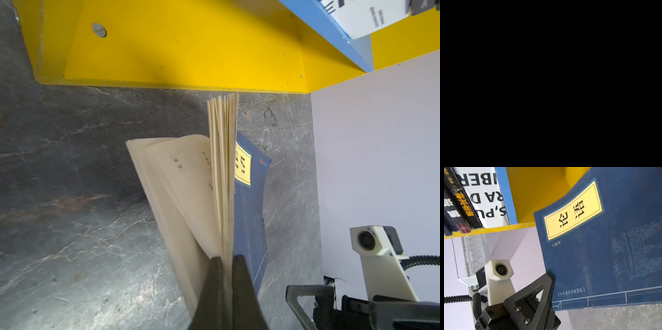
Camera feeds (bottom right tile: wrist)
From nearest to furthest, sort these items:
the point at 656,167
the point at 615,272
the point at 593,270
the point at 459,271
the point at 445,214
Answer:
the point at 656,167 < the point at 615,272 < the point at 593,270 < the point at 445,214 < the point at 459,271

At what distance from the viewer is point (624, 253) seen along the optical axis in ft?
0.45

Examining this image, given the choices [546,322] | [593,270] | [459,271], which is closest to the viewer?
[593,270]

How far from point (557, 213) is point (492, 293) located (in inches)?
5.67

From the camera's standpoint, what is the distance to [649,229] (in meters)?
0.11

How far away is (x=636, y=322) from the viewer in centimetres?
21.3

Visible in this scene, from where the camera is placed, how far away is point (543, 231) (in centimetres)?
23.4

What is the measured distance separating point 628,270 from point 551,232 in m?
0.12

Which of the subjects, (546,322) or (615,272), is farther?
(546,322)

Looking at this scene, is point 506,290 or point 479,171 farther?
point 506,290

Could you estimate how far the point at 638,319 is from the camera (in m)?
0.20

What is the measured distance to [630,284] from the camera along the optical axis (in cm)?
13.1

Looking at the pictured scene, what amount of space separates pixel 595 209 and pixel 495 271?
18.5 cm

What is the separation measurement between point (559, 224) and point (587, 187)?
0.06m

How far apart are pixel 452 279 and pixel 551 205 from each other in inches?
32.06

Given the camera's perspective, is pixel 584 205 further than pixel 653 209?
Yes

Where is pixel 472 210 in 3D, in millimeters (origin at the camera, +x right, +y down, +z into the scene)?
(-105, -48, 268)

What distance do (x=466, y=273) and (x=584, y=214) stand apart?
0.67 meters

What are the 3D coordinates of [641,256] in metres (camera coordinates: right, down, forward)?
(0.074, 0.006, 0.122)

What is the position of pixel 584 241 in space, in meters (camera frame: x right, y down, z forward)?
(0.036, -0.008, 0.177)

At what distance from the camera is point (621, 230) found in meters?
0.14

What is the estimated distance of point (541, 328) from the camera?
0.21 meters

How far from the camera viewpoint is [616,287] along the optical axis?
0.14 m
